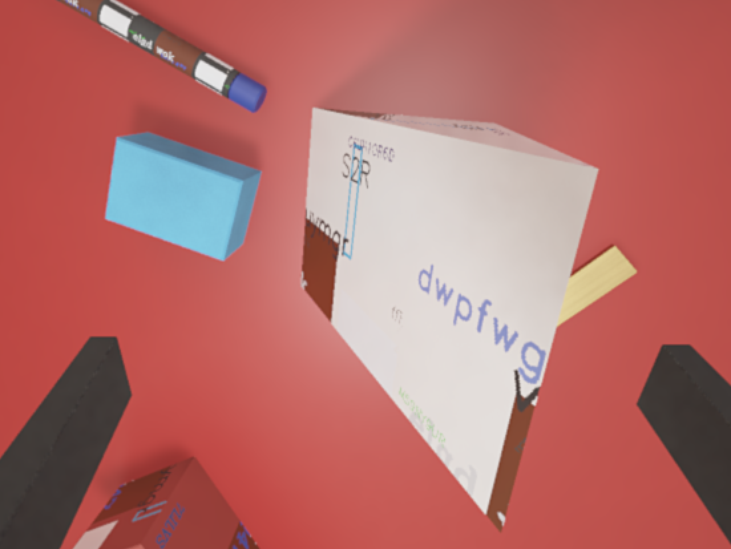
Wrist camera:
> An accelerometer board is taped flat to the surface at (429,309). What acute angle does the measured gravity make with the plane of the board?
~29°
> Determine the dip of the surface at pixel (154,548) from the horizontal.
~89°
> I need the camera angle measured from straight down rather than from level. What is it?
~20°
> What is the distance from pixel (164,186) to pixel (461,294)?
~6.4 inches
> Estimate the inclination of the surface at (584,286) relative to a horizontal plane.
~0°
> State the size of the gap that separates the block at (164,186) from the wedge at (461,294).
~1.0 inches
